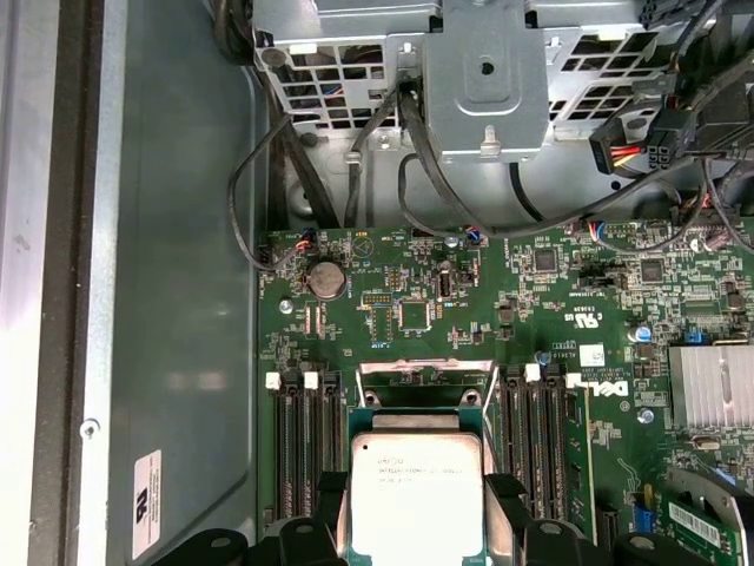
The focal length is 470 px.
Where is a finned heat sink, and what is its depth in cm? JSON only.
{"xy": [712, 388], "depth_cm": 23.8}
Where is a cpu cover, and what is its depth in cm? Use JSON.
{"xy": [418, 369], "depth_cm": 25.8}
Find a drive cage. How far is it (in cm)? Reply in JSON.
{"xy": [489, 71], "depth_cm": 18.9}
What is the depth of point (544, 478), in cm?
24.6
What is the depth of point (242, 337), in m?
0.247
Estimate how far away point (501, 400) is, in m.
0.252
